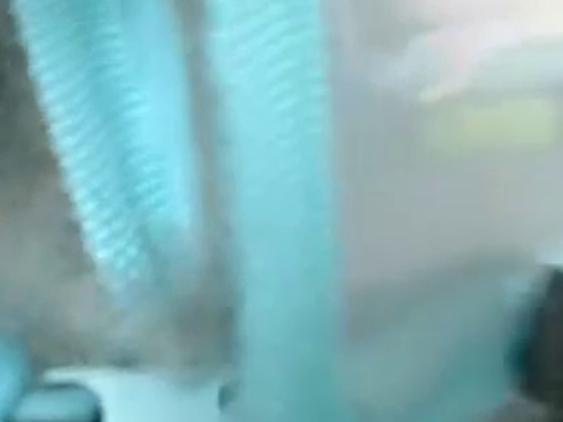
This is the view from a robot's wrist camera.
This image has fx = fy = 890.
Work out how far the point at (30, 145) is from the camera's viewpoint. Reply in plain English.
Looks like 6.4 inches.
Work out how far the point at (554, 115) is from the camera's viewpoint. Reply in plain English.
Looks like 7.0 inches.
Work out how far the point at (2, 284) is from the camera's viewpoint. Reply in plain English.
Looks like 6.3 inches.
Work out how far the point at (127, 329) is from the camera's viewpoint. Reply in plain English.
Looks like 6.6 inches.
